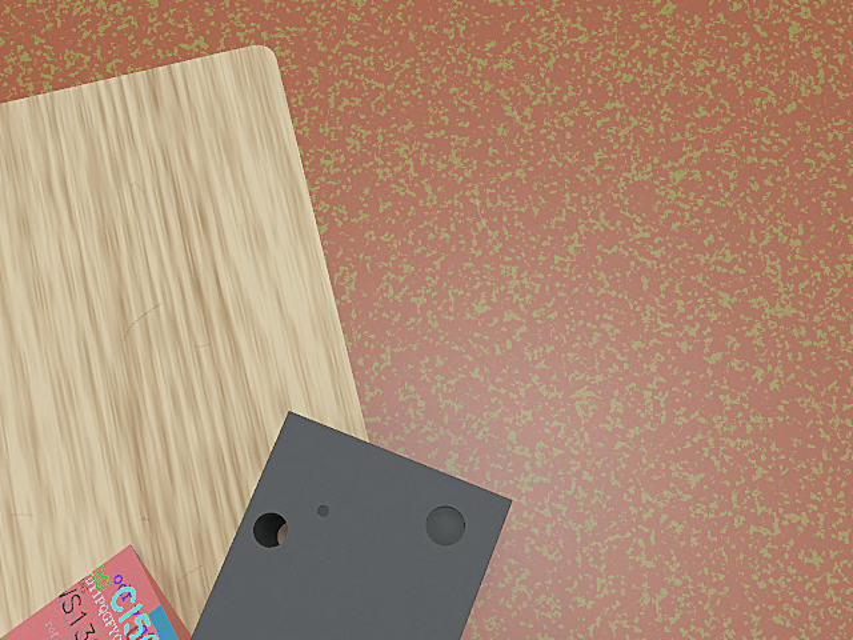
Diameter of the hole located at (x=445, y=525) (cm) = 1.5
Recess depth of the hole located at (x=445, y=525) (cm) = 0.7
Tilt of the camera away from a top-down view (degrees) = 13
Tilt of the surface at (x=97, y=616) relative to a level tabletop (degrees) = 28
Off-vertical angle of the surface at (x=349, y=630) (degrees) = 90
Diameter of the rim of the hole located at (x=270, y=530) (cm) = 1.3
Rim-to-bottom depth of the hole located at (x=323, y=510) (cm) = 0.3
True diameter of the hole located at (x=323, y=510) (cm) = 0.5
